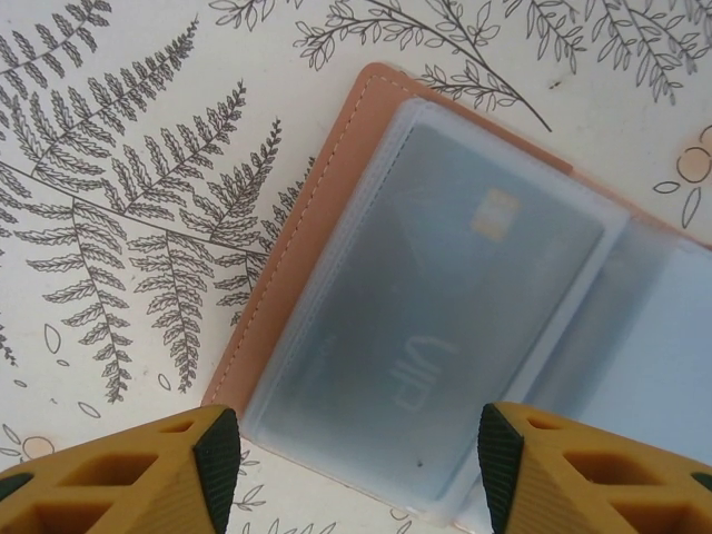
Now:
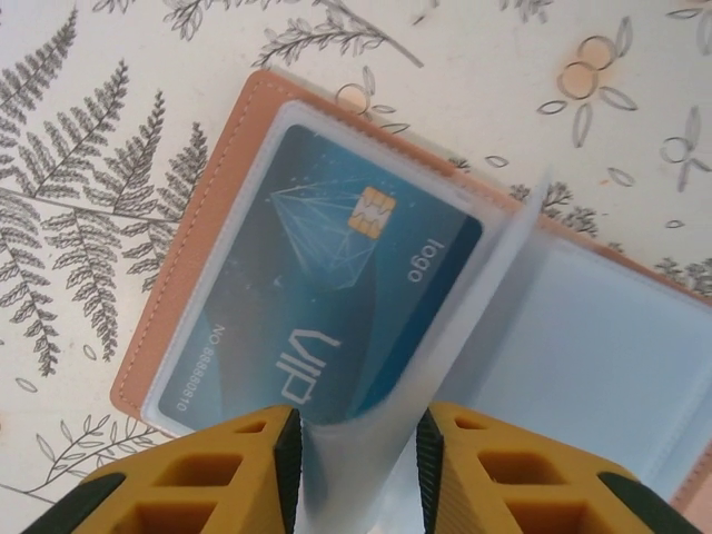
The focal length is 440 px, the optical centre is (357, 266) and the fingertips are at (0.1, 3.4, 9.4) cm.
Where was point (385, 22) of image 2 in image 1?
[520, 83]
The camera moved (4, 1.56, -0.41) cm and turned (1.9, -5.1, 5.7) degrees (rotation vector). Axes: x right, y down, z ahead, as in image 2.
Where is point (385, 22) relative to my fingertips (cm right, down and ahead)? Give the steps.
In image 1: (520, 83)
Lens distortion: small
Without the rotation = (520, 83) rotated by (-1.9, 5.1, -5.7) degrees = (544, 76)
Parallax in x = 544 - 385 = 159 px
Pixels from centre = 544 - 357 = 187 px
Depth = (focal length × move right - pixels from centre × move ahead) / parallax = (440 × 4 - 187 × (-0.41)) / 159 = (1760 - (-76.67)) / 159 = 1836.67 / 159 = 11.6 cm
Right of the camera = (x - centre x) × depth / focal length = (385 - 357) × 11.6 / 440 = 0.7 cm
Down from the camera = (y - centre y) × depth / focal length = (22 - 266) × 11.6 / 440 = -6.4 cm
Offset = (right, down, depth) - fingertips = (0.7, -6.4, 11.6) - (0.1, 3.4, 9.4) = (0.6, -9.8, 2.2) cm
Would the fingertips close on that exact spot? no
